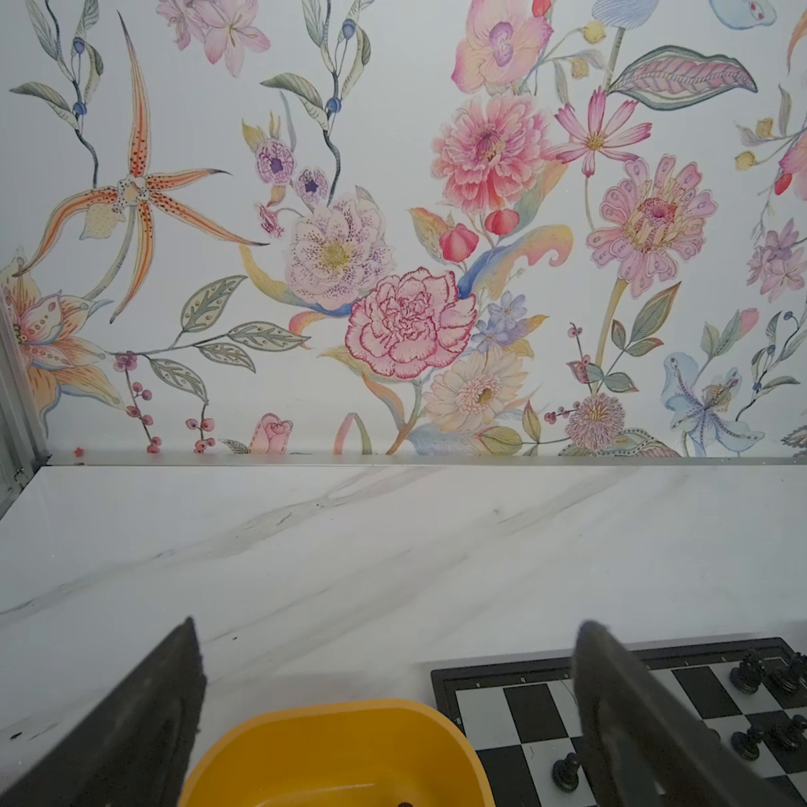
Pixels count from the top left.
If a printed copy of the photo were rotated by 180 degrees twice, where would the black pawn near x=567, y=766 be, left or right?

right

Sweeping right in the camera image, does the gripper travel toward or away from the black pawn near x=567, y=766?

toward

